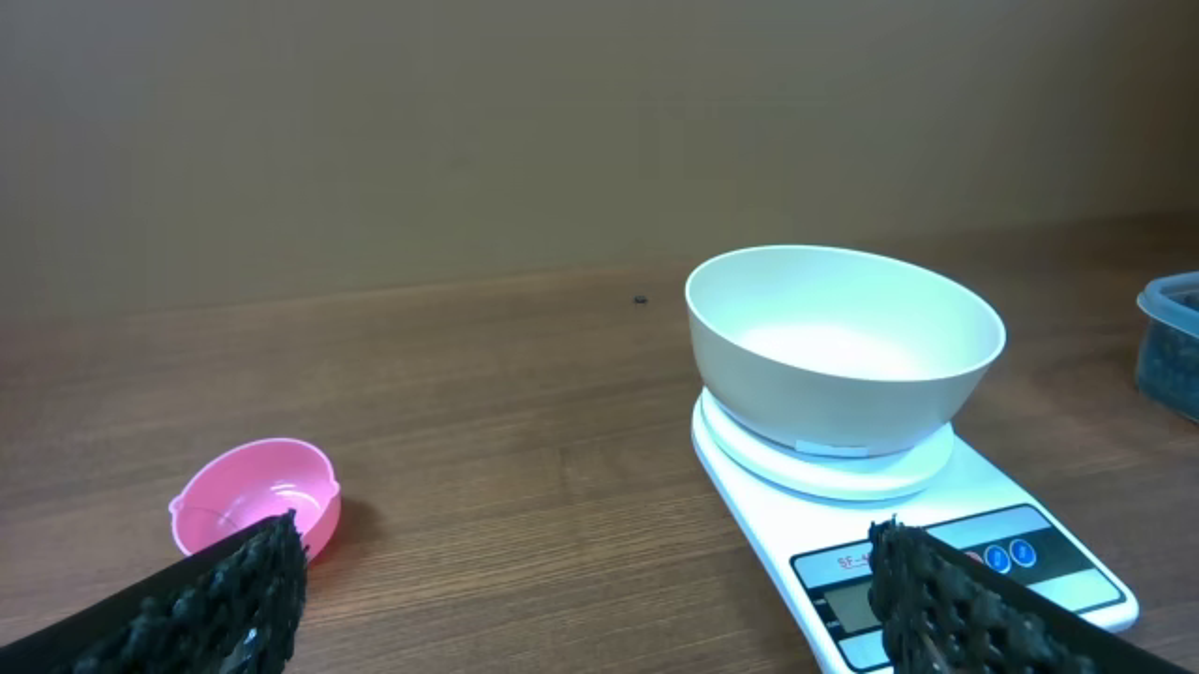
Could you tell me whether the bowl at pixel (847, 345) would fit into a gap 0.06 m wide? (yes/no) no
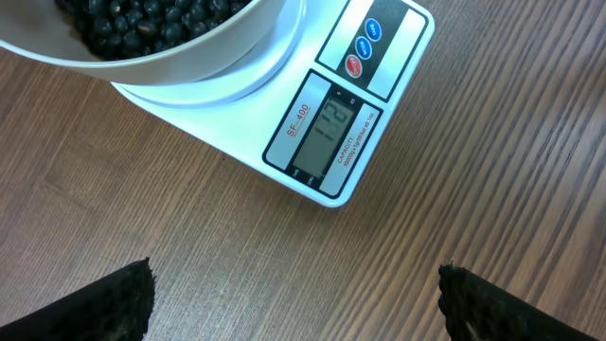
Could you tell me whether the display would fit into a gap 0.041 m wide? (yes/no) yes
